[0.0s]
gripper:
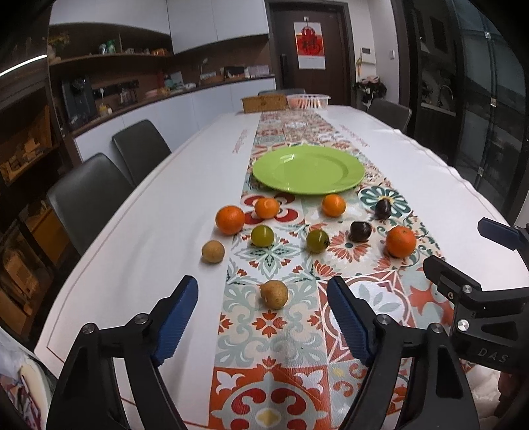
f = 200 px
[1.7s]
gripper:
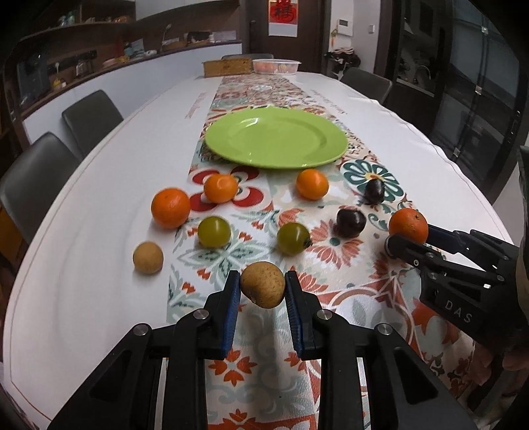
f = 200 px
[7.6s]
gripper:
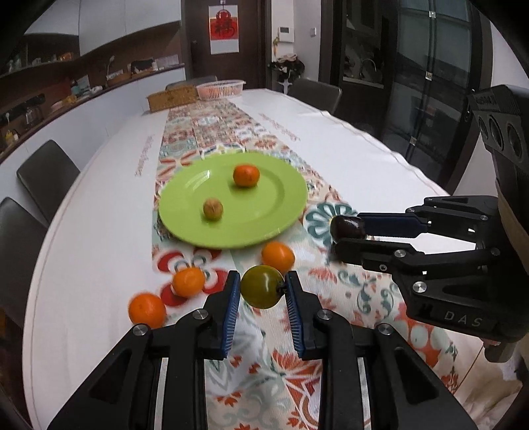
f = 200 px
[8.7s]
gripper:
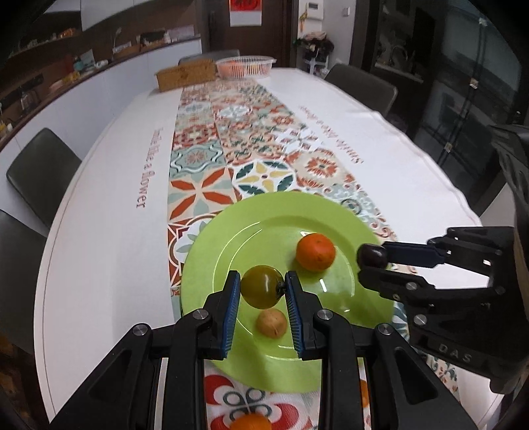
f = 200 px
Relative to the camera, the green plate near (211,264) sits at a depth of 0.20 meters.
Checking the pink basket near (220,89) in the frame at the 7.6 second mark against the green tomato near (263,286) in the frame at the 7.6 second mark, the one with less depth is the green tomato.
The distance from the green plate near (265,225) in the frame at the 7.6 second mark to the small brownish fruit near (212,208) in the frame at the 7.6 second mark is 0.07 meters.
